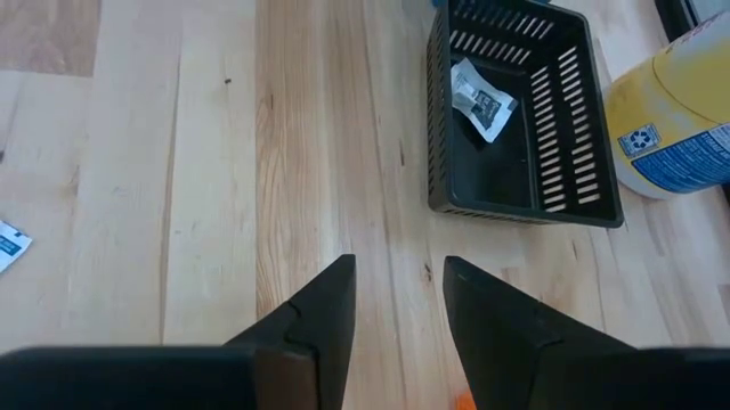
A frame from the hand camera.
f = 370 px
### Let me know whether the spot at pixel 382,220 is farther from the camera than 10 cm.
Yes.

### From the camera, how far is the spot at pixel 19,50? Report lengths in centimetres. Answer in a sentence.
Looking through the camera, the spot at pixel 19,50 is about 19.7 cm away.

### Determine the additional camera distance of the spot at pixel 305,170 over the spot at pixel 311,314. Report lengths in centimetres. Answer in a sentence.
The offset in depth of the spot at pixel 305,170 relative to the spot at pixel 311,314 is 15.5 cm.

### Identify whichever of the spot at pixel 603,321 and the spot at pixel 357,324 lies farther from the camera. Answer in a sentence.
Of the spot at pixel 603,321 and the spot at pixel 357,324, the one with the larger depth is the spot at pixel 603,321.

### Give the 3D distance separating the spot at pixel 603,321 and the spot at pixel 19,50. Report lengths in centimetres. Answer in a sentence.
Taking depth into account, the spot at pixel 603,321 and the spot at pixel 19,50 are 38.9 cm apart.

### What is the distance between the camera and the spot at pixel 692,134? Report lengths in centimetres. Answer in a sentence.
As far as I can tell, the spot at pixel 692,134 is 23.6 cm from the camera.

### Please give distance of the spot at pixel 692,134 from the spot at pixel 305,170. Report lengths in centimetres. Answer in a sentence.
The estimated distance from the spot at pixel 305,170 to the spot at pixel 692,134 is 24.8 cm.

